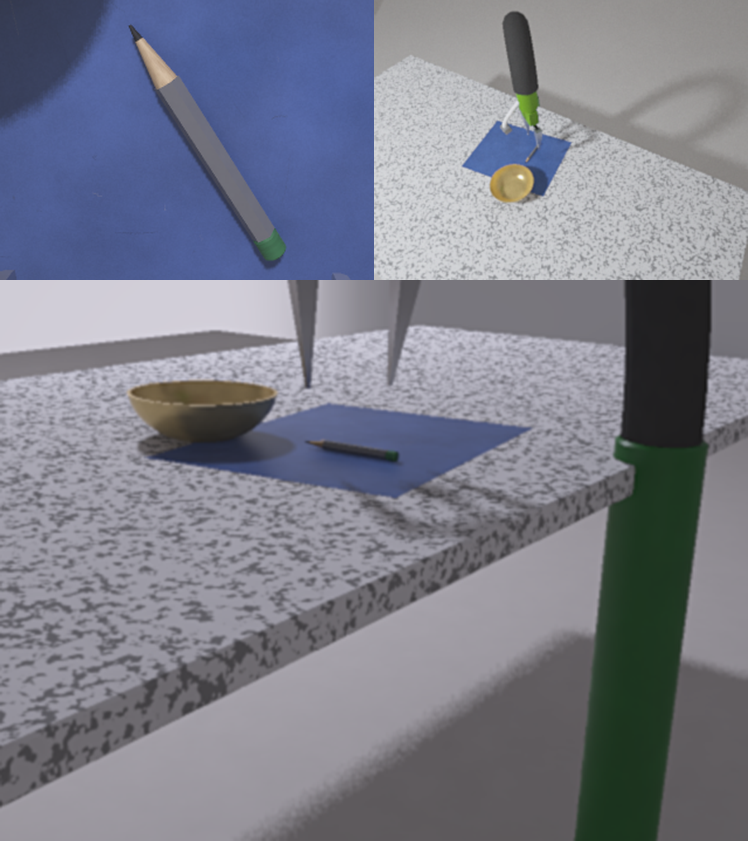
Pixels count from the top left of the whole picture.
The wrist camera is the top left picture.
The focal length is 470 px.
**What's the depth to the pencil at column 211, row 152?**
17.2 cm

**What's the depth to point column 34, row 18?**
16.9 cm

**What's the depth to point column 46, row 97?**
17.9 cm

